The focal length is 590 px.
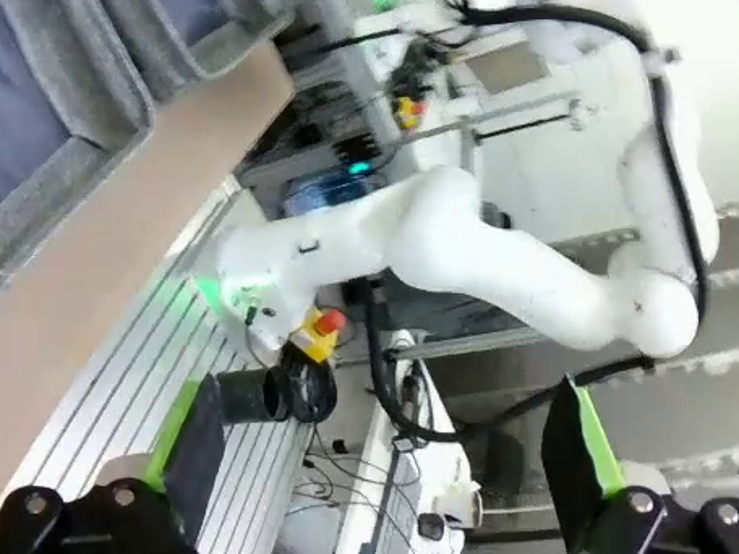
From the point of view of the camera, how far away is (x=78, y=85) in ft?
1.744

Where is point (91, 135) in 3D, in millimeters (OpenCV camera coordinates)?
(-289, -147, 555)

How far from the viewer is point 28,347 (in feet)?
1.570

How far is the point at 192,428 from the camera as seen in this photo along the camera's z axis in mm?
122

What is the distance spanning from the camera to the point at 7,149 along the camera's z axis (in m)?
0.476

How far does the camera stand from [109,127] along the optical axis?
1.838 ft

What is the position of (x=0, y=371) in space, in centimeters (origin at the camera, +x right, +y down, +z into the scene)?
(-31.9, 8.6, 43.8)

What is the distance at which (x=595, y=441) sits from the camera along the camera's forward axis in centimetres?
11.3

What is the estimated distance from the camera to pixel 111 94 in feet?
1.778

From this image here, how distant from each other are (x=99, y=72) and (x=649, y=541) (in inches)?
23.67

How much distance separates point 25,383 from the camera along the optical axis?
461 mm

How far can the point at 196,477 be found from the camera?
0.396 ft

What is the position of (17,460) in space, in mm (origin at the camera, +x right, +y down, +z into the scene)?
(-300, 161, 425)

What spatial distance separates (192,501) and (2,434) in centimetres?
41.7
